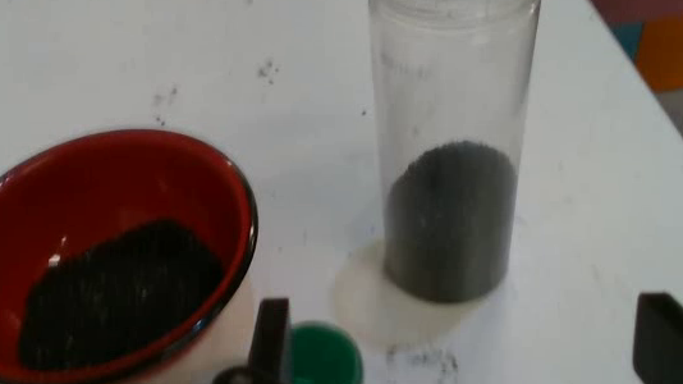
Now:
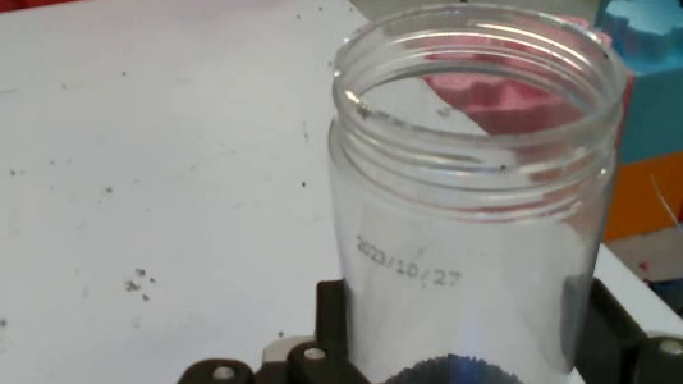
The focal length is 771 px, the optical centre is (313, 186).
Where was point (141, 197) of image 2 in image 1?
[274, 7]
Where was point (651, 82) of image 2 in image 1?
out of view
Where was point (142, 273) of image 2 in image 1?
[270, 64]
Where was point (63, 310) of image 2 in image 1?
[214, 85]
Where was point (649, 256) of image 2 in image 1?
out of view
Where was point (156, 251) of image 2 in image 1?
[282, 49]
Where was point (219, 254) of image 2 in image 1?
[327, 54]
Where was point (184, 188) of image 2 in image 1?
[307, 2]
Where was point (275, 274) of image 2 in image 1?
[367, 72]
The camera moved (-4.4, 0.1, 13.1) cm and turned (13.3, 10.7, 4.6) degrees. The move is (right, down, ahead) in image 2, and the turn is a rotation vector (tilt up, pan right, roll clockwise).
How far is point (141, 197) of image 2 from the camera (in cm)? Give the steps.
Match in image 1: (274, 7)
Lens distortion: small
Corrected for the turn = (274, 7) rotated by (-13.3, -10.7, -4.6) degrees = (122, 197)
Disparity in x = 122 − 141 = -19 px
Pixels from centre = 122 − 313 = -191 px
Depth = (focal length × move right − pixels from centre × move ahead) / disparity = (771 × (-4.4) − (-191) × 13.1) / (-19) = (-3392.4 − (-2502.1)) / (-19) = -890.3 / (-19) = 46.9 cm
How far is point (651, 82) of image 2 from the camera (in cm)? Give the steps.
Match in image 1: out of view, so can't triangulate
Estimated depth ≈ 107.9 cm
